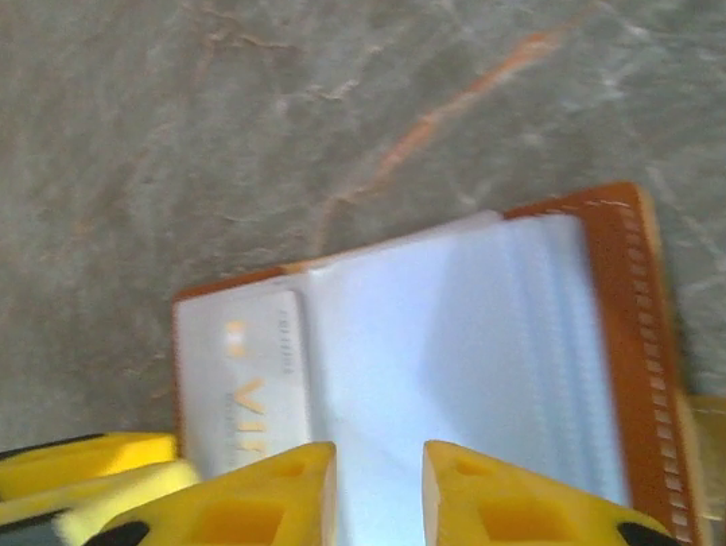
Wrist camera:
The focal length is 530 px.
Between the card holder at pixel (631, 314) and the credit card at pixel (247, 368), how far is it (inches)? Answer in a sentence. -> The 3D distance between the credit card at pixel (247, 368) and the card holder at pixel (631, 314) comes to 4.2 inches.
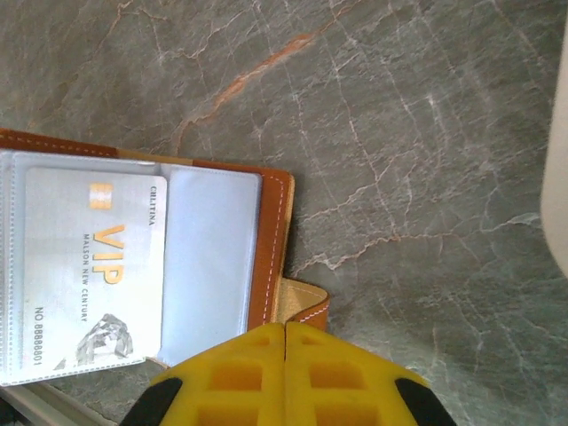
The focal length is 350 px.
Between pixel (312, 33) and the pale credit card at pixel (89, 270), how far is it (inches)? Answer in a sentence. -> The 3D distance between the pale credit card at pixel (89, 270) and pixel (312, 33) comes to 4.9 inches.
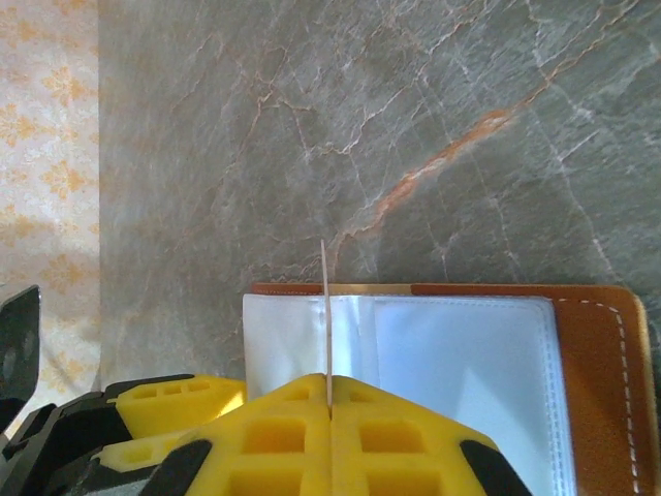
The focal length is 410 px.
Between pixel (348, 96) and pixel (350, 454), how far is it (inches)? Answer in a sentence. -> The 3D distance between pixel (350, 454) and pixel (348, 96) comes to 5.0 inches.
